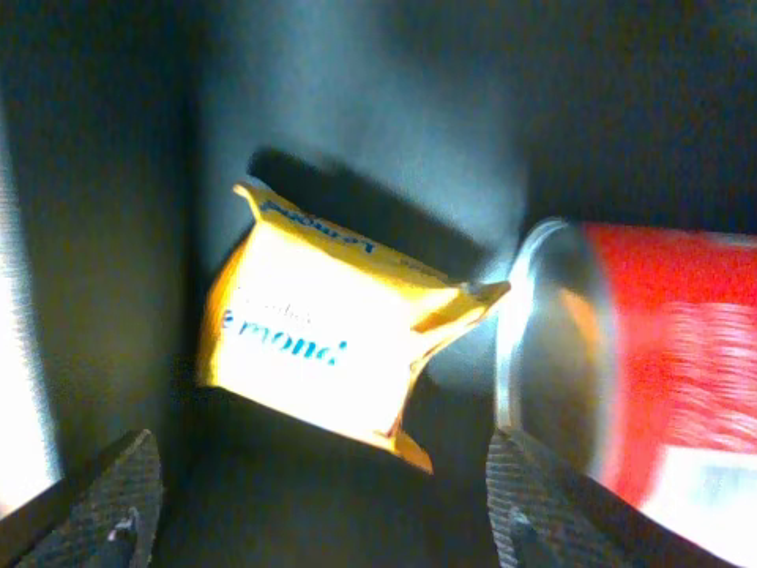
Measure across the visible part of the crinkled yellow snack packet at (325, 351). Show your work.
True size ≈ 4.9 cm
Opposite edges: (300, 417), (370, 239)
Size in pixels = √((370 − 300)² + (417 − 239)²) = 191 px
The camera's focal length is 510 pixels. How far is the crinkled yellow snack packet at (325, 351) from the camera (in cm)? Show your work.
Depth = focal length × true size / size in pixels = 510 × 4.9 / 191 = 13.1 cm
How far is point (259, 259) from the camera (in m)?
0.124
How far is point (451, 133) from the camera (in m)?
0.133
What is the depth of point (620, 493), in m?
0.084
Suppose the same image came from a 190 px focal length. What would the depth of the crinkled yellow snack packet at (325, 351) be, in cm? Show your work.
Depth = focal length × true size / size in pixels = 190 × 4.9 / 191 = 4.9 cm
